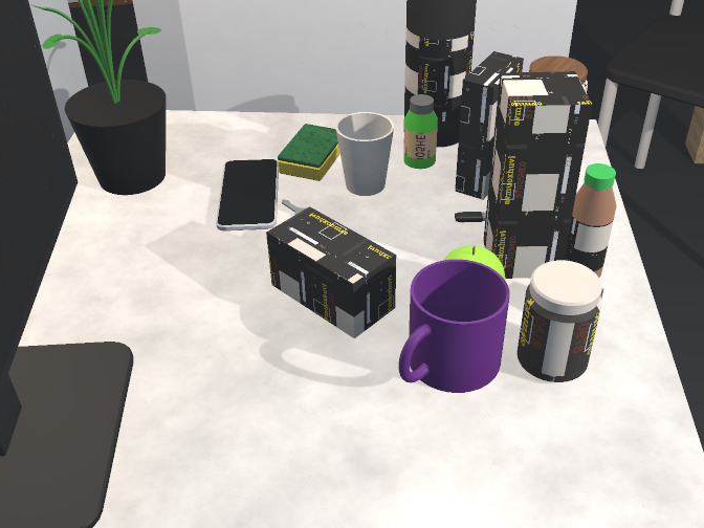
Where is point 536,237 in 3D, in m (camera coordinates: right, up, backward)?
(0.196, 0.028, -0.871)

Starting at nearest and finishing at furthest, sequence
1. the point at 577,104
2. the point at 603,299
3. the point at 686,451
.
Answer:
the point at 686,451, the point at 577,104, the point at 603,299

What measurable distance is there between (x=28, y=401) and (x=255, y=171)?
425mm

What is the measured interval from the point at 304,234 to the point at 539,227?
24.6cm

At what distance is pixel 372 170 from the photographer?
100.9 centimetres

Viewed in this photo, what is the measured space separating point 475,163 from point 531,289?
29.3cm

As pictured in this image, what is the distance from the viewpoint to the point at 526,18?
142.1 centimetres

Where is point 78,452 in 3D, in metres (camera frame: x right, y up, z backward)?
(-0.237, -0.163, -0.724)

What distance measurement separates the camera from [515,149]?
80.2 centimetres

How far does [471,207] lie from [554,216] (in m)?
0.172

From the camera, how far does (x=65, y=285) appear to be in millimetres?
914

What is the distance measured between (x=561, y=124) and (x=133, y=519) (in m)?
0.521

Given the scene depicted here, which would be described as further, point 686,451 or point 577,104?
point 577,104

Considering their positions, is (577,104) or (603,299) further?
(603,299)

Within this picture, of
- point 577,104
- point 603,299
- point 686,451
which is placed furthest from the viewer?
point 603,299

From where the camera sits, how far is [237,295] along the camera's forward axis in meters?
0.894

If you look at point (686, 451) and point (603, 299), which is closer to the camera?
point (686, 451)

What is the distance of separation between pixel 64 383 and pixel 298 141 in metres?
0.455

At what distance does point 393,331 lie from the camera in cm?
84.6

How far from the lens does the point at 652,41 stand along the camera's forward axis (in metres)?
1.961

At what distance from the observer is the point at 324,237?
2.791 feet

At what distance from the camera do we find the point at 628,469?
0.706m

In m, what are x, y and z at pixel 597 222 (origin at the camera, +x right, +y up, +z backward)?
(0.254, 0.043, -0.848)
